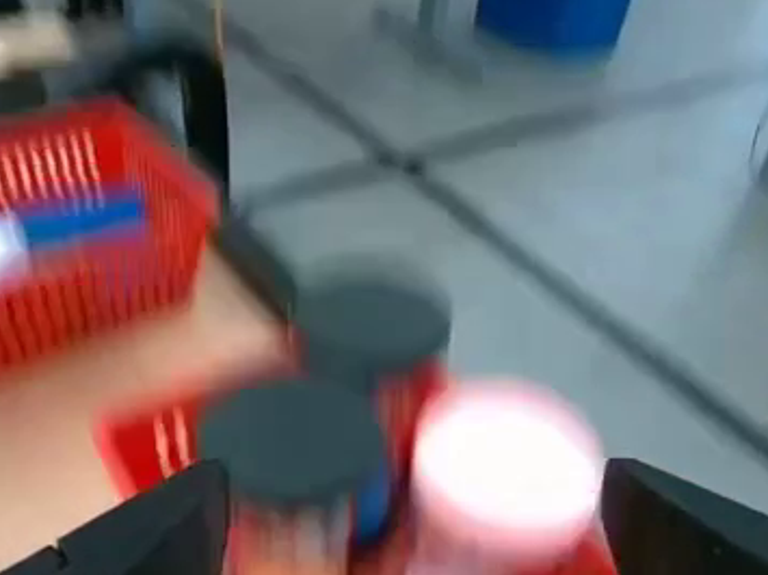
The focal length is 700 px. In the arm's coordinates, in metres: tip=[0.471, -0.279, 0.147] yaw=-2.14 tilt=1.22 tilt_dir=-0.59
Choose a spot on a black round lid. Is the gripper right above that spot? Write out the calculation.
Black round lid: pixel (293, 435)
Going straight down, the gripper lands: below the image
Error right in the image: about -0.021 m
Error up in the image: about 0.039 m
Image right, in the arm's axes = (cos(yaw), sin(yaw)) = (cos(-2.14), sin(-2.14)) = (-0.539, -0.842)
Image up, in the arm's axes = (-sin(yaw), cos(yaw)) = (0.842, -0.539)
Move = error right * image right + error up * image up = -0.021 * (-0.539, -0.842) + 0.039 * (0.842, -0.539) = (0.044, -0.003) m
New position = tip + move = (0.471, -0.279) + (0.044, -0.003) = (0.515, -0.282) m
Length of the move = sqrt(0.044^2 + (-0.003)^2) = 0.044 m
Lined up (within 0.02 m)? 0.044 >= 0.02, so no
